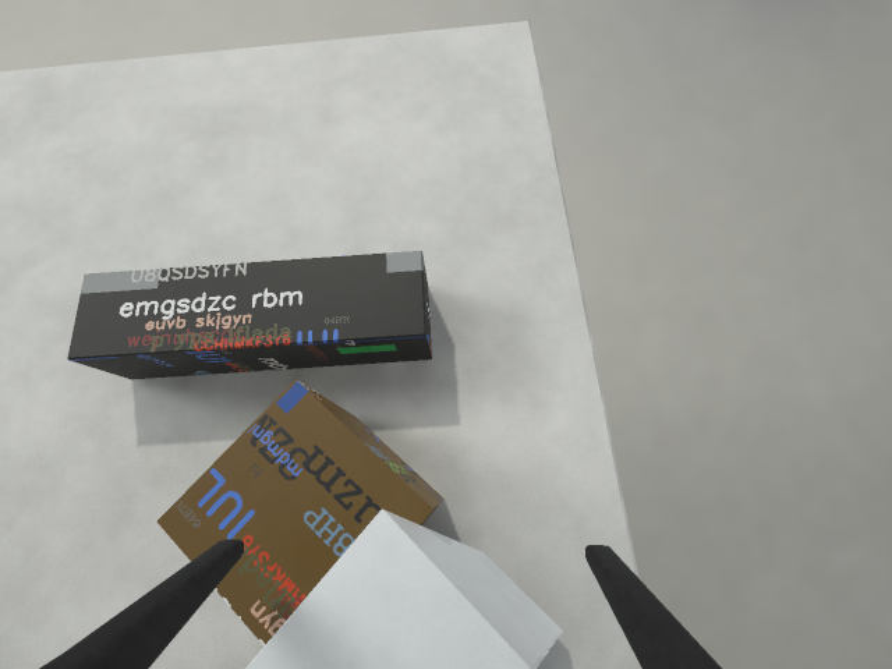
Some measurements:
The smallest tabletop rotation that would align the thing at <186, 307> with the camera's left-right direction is 3°.
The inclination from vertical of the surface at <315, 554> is 90°.
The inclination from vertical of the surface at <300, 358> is 0°.
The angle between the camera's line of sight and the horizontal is 72°.
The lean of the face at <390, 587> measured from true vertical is 72°.
